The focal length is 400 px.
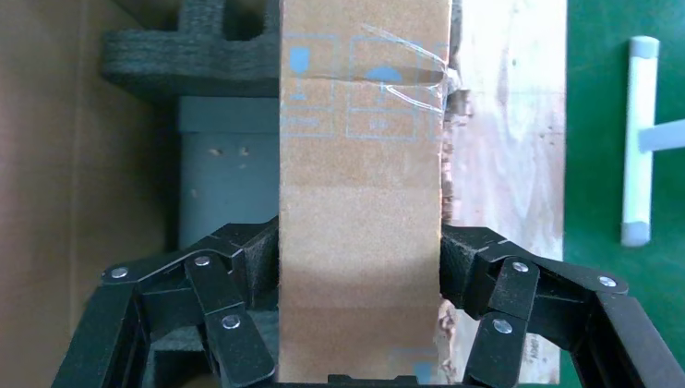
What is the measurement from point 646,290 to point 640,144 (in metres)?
0.405

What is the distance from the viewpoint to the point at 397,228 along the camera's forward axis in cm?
12.7

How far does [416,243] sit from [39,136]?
1.050 feet

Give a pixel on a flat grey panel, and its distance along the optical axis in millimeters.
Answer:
(222, 174), 460 millimeters

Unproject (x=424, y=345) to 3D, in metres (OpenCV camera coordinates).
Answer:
(0.026, 0.049, 0.130)

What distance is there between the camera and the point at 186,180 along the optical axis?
0.461m

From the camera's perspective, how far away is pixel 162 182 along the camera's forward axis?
50.1 centimetres

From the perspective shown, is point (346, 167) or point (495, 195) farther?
point (495, 195)

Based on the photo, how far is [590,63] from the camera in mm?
1083

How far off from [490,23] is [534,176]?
39.8 cm

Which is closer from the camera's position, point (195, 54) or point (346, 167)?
point (346, 167)

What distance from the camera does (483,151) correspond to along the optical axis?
1.022 m

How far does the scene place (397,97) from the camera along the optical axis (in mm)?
124

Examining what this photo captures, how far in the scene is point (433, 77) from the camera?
124mm

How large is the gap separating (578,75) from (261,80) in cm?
101.8

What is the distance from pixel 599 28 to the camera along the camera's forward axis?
1.077 metres

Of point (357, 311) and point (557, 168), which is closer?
point (357, 311)

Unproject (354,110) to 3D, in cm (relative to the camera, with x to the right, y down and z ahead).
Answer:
(0.3, -2.6, 12.3)
